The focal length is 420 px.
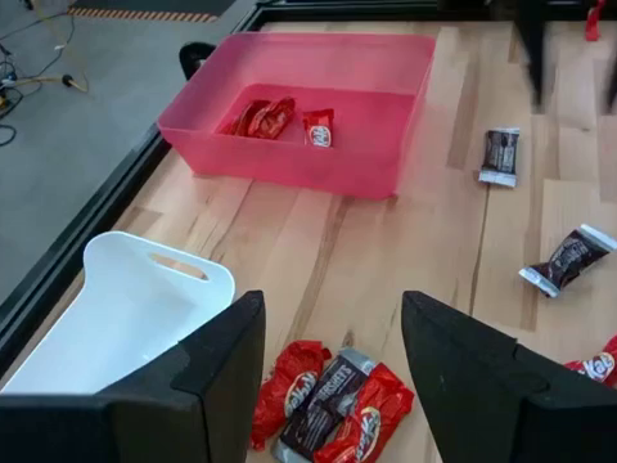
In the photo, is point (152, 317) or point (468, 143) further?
point (468, 143)

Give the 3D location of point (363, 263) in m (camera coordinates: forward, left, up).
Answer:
(0.358, -0.046, -0.027)

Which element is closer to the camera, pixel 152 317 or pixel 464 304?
pixel 464 304

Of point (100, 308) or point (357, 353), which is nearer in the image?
point (357, 353)

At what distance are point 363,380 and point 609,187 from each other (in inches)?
10.82

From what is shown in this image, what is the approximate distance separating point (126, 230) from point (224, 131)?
0.530ft

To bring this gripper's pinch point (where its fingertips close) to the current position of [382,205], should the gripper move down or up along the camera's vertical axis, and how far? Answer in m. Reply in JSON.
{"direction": "up", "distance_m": 0.045}

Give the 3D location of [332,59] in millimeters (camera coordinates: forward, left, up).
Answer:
(491, -27, 202)

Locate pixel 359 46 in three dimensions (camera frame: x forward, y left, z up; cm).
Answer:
(46.8, -5.6, 20.6)

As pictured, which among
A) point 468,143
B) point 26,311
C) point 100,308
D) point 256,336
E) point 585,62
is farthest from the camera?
point 585,62

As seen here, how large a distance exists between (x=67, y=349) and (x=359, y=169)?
0.909 feet

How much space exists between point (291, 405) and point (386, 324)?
0.10m

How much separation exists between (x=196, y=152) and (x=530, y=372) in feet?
1.33

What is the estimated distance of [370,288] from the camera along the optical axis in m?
0.34

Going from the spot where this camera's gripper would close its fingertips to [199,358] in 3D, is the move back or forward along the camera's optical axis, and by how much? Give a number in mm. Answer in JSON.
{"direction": "back", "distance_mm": 42}

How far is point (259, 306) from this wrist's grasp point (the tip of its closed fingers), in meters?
0.02

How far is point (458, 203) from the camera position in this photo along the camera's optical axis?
0.38 metres

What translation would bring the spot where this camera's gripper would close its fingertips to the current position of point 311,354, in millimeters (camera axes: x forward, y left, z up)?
(187, 5, -68)

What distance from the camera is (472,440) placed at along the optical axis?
7.3cm

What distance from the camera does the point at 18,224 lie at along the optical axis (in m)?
1.76

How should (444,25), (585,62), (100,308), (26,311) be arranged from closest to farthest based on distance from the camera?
(100,308)
(26,311)
(585,62)
(444,25)

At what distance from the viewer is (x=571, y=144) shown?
402mm

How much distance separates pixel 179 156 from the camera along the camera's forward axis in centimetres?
48.7

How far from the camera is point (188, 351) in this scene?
0.231ft

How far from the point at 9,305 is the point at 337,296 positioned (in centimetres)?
30.5

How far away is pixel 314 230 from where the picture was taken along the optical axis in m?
0.39

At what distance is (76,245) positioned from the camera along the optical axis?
40.6 centimetres
